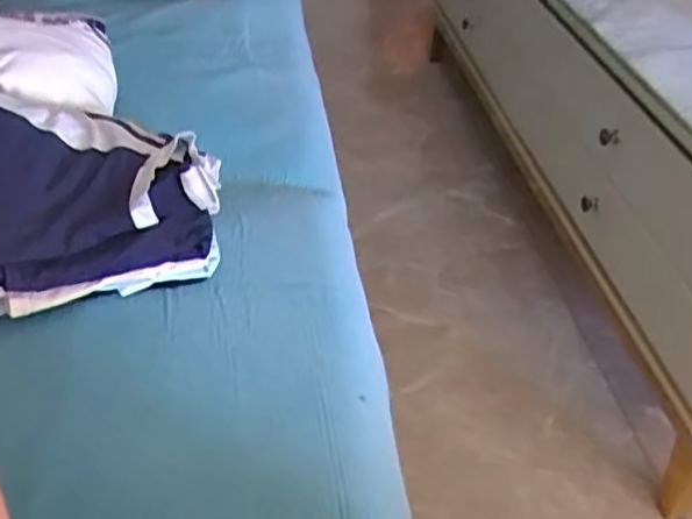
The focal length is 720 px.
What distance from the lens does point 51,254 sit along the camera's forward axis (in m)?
0.620

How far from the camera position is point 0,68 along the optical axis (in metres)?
0.839

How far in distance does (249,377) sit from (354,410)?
3.76 inches

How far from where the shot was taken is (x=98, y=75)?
894 mm

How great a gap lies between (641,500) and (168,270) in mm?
711

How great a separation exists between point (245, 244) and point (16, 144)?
243 millimetres

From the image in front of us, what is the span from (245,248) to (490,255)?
0.750 m

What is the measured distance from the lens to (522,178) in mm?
1392

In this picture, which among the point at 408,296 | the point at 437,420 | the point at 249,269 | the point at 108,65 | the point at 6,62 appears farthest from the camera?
the point at 408,296

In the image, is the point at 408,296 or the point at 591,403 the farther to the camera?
the point at 408,296

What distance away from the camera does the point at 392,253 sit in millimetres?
1454

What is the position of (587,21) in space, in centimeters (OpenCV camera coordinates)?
(35.3, -34.7, 105.6)

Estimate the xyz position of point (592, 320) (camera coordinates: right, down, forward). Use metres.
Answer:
(0.391, 0.097, 1.147)

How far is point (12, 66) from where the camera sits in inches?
33.43

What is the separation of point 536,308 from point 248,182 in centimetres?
59.3

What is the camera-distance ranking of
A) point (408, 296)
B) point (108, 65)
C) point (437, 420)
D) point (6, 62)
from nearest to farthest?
point (6, 62) → point (108, 65) → point (437, 420) → point (408, 296)

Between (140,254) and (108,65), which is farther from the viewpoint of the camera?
(108,65)

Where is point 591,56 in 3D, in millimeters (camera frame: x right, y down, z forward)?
(367, -303, 1081)

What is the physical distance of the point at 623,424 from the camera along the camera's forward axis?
1.054m

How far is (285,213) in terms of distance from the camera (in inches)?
32.91

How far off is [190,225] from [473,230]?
2.852 ft

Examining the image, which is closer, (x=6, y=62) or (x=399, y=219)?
(x=6, y=62)

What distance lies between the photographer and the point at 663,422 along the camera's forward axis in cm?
105.0
